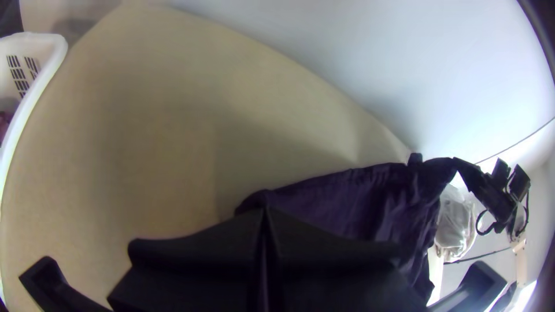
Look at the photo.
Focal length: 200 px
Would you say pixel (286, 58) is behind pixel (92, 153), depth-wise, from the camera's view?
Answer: yep
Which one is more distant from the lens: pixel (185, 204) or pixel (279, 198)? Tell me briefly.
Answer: Pixel (279, 198) lies farther out.
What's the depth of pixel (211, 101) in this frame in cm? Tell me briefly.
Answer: The depth is 21.8cm.
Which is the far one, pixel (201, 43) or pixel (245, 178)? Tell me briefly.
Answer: Pixel (201, 43), it's more distant.
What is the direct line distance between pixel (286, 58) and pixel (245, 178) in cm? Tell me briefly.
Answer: About 23.5cm apart.
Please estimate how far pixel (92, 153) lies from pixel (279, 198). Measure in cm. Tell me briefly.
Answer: Close to 19.9cm.
